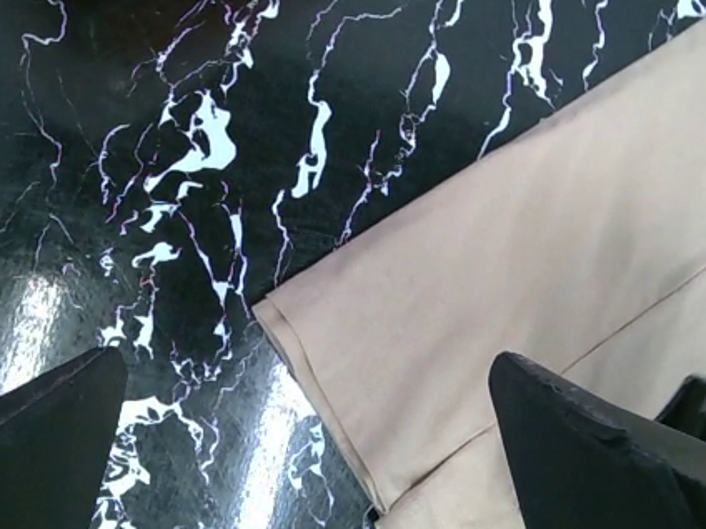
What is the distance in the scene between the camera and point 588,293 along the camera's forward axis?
0.38m

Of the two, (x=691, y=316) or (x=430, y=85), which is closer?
(x=430, y=85)

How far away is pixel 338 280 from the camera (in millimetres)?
339

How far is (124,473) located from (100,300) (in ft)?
0.28

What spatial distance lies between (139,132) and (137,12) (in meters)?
0.06

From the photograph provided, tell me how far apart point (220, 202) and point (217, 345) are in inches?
2.82

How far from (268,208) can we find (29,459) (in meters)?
0.24

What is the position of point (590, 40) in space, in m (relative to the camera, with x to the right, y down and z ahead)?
(0.137, -0.130, 0.387)

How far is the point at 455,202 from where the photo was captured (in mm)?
359

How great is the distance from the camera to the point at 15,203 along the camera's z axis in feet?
0.97

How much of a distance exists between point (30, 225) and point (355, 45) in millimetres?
187

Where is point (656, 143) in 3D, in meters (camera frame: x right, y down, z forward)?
(0.181, -0.072, 0.398)

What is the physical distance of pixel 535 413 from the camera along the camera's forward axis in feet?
0.41

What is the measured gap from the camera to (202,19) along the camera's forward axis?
32.3 centimetres

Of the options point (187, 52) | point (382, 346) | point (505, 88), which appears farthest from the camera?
point (505, 88)

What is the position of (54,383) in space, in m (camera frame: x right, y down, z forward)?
(-0.053, 0.021, 0.112)

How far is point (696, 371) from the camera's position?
0.40m

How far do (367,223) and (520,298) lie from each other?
9.8 centimetres

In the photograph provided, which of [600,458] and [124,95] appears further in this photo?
[124,95]

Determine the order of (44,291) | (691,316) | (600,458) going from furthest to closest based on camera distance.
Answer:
(691,316), (44,291), (600,458)

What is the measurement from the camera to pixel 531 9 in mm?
377

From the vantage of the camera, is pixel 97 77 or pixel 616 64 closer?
pixel 97 77

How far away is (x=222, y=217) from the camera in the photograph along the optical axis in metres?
0.32
